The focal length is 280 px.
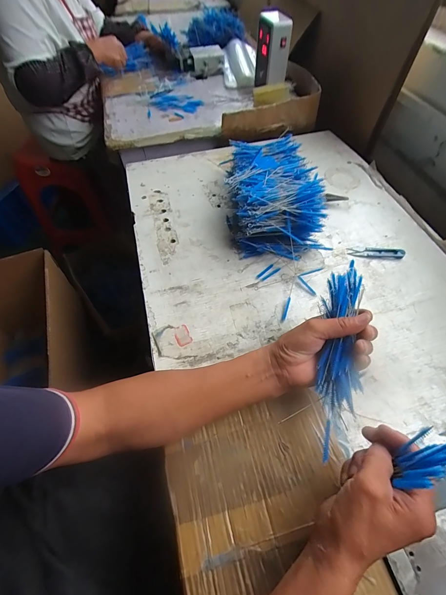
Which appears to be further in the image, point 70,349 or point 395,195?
point 70,349

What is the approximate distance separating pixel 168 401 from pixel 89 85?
1.131 meters

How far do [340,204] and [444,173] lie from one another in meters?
0.278

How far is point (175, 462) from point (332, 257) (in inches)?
17.36

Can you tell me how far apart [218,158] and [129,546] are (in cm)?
84.9

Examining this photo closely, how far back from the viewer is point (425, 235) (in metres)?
0.586

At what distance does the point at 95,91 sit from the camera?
3.331ft

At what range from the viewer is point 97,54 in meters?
0.895

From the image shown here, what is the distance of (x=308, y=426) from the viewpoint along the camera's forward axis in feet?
1.234

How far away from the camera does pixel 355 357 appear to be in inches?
12.97

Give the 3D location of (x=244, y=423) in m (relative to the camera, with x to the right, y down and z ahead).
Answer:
(0.029, 0.172, 0.386)

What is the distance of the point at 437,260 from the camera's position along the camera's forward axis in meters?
0.550

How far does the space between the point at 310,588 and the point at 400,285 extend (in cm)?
45.9

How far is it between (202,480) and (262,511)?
7.8 cm

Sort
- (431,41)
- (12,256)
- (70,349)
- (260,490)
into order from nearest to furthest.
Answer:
(260,490) < (431,41) < (12,256) < (70,349)

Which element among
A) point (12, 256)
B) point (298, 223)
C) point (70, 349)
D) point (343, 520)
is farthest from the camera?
point (70, 349)

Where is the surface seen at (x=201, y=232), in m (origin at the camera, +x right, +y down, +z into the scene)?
(-0.046, -0.139, 0.604)

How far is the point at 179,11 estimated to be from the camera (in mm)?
1863

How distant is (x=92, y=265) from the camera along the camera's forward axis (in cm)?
126.6

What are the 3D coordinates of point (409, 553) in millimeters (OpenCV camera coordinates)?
(199, 273, 302)

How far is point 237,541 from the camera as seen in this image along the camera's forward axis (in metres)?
0.317

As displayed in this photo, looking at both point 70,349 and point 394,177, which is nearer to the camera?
point 394,177

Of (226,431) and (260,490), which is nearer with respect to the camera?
(260,490)
